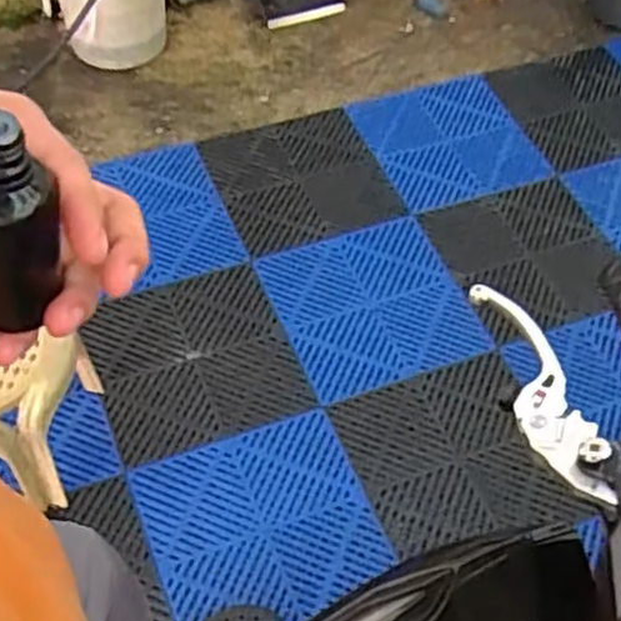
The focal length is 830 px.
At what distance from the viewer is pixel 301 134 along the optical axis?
199.8 cm

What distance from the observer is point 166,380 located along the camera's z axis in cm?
161.0

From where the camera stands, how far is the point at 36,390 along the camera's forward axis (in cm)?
127.8

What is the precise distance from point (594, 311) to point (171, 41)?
3.968ft

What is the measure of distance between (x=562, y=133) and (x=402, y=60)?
0.45 metres

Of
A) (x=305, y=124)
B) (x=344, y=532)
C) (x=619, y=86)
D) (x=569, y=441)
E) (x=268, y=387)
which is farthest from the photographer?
(x=619, y=86)

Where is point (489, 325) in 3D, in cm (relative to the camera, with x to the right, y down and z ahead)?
(37.5, 3.3, 175.2)

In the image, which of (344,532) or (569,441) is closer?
(569,441)

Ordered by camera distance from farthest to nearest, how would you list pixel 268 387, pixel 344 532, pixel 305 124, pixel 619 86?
pixel 619 86 → pixel 305 124 → pixel 268 387 → pixel 344 532

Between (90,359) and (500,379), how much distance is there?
0.82 metres

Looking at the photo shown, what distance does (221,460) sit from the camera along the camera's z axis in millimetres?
1529

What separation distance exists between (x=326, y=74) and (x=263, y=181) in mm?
415

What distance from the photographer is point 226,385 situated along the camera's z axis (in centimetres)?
162.7

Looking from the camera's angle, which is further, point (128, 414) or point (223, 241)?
point (223, 241)

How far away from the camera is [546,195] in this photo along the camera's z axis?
1995mm

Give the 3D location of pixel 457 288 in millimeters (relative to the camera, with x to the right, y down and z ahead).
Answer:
(322, -48, 1832)

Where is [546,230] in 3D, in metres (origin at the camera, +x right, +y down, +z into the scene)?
(0.545, -0.183, 1.948)

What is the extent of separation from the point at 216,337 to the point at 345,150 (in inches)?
23.26

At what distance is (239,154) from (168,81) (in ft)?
0.92

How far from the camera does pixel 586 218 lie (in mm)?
1967

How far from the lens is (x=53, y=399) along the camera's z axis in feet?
4.23

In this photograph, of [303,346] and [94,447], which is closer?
[94,447]

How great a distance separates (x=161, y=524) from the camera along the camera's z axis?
1452 millimetres
